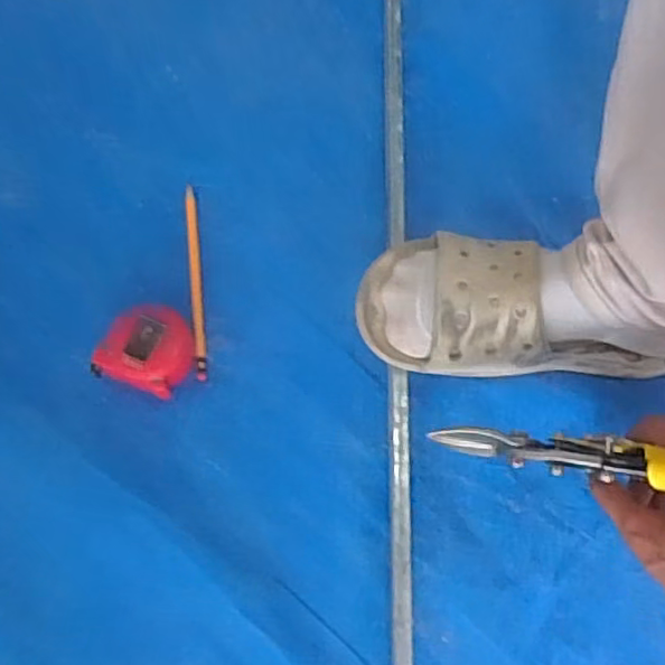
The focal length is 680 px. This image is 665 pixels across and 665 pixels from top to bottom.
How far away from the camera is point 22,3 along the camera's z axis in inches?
26.80

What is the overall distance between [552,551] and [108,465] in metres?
0.330

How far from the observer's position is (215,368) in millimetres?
532

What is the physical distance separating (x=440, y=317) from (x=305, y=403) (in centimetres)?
12.6

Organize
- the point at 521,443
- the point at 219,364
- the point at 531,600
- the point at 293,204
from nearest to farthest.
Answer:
the point at 521,443
the point at 531,600
the point at 219,364
the point at 293,204

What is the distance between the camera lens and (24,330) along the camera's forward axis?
20.89 inches

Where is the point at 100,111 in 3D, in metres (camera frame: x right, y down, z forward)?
(-0.214, -0.203, 0.623)

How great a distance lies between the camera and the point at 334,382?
0.529m

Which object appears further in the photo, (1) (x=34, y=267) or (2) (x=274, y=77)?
(2) (x=274, y=77)

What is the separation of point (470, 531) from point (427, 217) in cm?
26.0

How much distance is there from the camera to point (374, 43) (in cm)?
67.0

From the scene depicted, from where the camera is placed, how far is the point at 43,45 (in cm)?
65.0

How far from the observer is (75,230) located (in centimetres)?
57.1

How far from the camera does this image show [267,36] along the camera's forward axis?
667 mm

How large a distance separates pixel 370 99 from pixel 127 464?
0.391 metres

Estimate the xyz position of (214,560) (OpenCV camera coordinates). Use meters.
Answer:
(-0.083, 0.161, 0.478)

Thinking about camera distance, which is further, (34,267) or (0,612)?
(34,267)

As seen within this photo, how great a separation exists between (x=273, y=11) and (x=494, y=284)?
0.390 meters

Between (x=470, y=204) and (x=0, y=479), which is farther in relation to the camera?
(x=470, y=204)

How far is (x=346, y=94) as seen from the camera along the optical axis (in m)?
0.639

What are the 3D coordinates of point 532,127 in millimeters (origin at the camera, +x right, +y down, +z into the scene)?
(188, -194, 638)

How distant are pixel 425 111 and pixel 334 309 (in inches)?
8.88

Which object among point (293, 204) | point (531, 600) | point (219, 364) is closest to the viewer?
point (531, 600)
